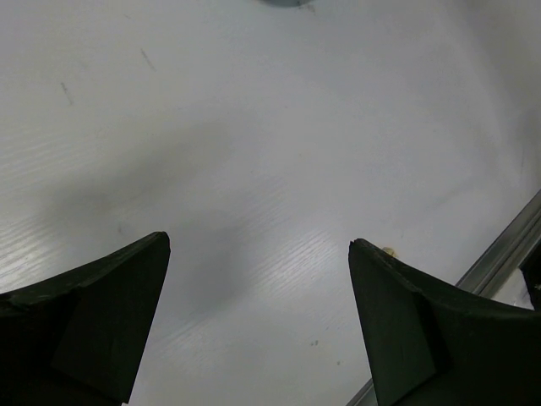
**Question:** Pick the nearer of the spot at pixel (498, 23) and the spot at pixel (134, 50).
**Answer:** The spot at pixel (134, 50)

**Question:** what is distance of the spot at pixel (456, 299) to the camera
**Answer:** 7.8 cm

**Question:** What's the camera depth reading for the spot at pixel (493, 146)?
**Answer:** 49.7 cm

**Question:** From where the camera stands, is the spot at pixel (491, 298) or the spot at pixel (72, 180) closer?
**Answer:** The spot at pixel (72, 180)

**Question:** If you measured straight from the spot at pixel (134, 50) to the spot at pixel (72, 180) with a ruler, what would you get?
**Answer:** 11.0 cm

